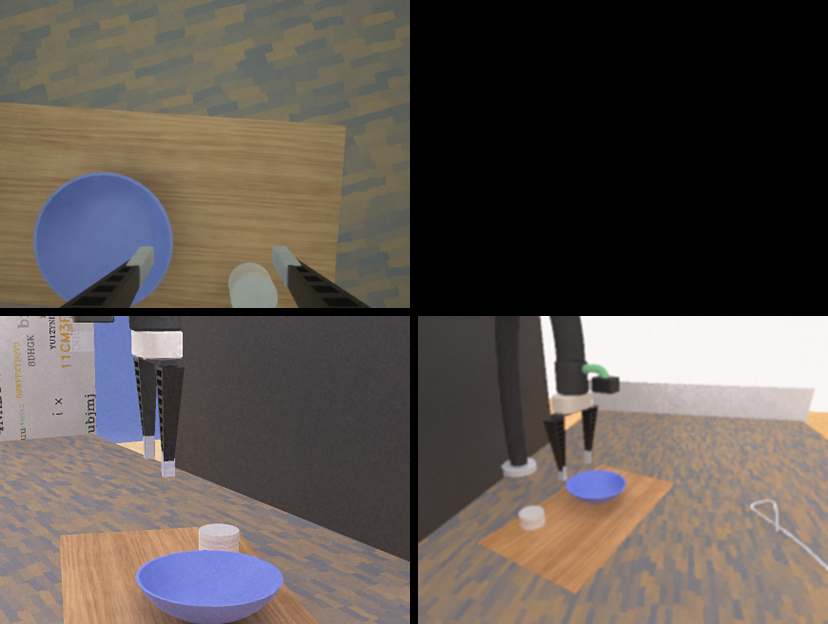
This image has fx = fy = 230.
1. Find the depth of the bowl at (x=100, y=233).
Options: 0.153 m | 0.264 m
0.264 m
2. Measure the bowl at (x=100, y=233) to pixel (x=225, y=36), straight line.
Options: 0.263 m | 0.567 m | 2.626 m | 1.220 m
0.263 m
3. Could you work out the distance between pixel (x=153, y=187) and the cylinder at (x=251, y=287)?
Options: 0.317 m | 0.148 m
0.148 m
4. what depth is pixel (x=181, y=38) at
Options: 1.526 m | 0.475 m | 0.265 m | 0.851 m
0.265 m
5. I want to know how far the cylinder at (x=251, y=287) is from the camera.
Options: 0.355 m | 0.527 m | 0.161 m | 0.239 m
0.239 m
